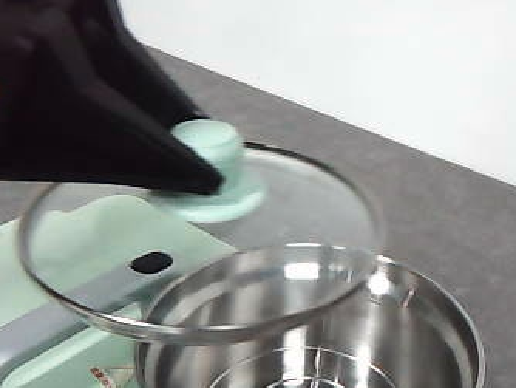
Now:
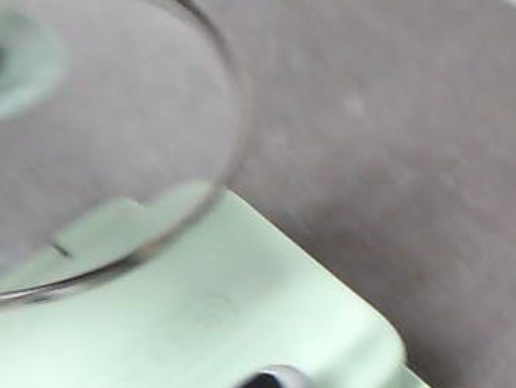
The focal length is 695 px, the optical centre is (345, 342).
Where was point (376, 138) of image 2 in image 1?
hidden
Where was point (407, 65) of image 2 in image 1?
hidden
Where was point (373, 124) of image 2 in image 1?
hidden
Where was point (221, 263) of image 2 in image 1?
[128, 229]
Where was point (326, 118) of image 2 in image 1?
hidden
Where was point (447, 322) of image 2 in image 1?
hidden
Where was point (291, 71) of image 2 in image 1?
hidden
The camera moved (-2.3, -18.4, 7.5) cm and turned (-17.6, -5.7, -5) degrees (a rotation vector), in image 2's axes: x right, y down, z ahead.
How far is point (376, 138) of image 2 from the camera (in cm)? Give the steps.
In image 1: hidden, so can't triangulate
Depth ≈ 53.1 cm
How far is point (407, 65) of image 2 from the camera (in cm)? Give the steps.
In image 1: hidden, so can't triangulate
Depth ≈ 57.4 cm
